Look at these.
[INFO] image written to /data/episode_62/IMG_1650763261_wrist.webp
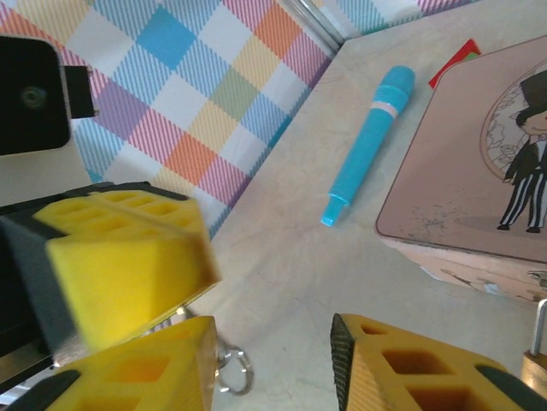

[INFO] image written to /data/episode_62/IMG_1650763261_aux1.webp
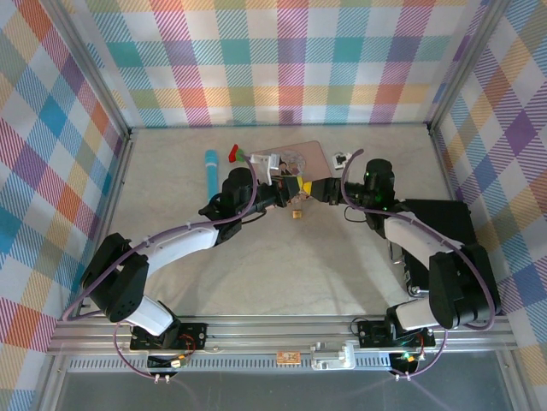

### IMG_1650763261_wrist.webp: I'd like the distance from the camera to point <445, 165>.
25.0 cm.

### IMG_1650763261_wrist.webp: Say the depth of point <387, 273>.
34.7 cm.

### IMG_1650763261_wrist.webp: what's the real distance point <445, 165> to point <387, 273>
13.9 cm.

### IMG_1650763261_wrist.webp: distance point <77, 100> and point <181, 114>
60.1 cm.

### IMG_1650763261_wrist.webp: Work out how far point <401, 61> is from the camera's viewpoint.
52.8 cm.

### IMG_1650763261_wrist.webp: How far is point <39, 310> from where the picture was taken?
10.8 cm.

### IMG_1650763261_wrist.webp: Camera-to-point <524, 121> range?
22.0 cm.

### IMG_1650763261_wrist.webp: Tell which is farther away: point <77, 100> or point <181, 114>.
Point <181, 114>.

